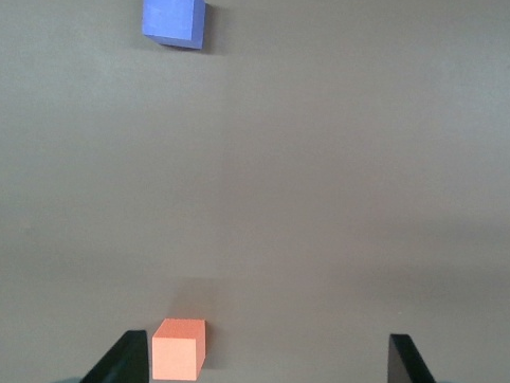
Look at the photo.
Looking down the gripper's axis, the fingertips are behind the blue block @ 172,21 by 350 millimetres.
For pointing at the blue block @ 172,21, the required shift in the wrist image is up.
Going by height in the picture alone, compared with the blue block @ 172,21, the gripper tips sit lower.
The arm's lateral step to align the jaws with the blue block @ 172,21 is 136 millimetres left.
